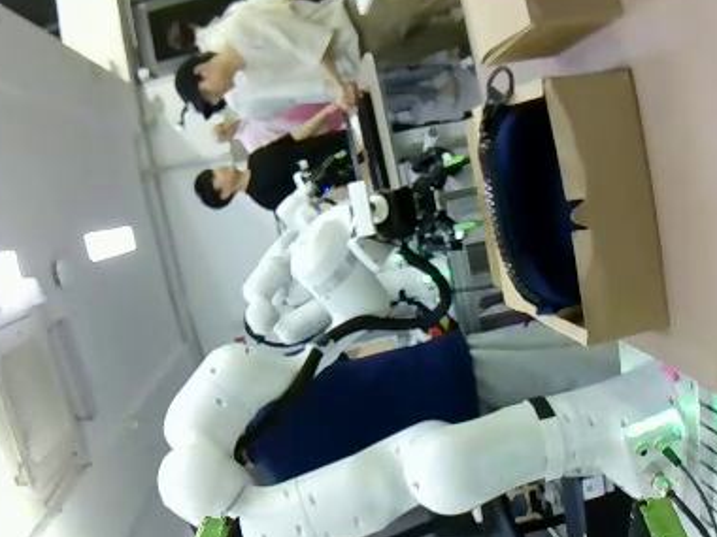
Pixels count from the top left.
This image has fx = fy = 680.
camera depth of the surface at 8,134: 3.27 metres.
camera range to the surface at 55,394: 3.12 metres.
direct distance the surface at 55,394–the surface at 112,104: 3.16 metres.
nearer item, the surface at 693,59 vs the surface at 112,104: The surface at 693,59.
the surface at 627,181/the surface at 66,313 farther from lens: The surface at 66,313.
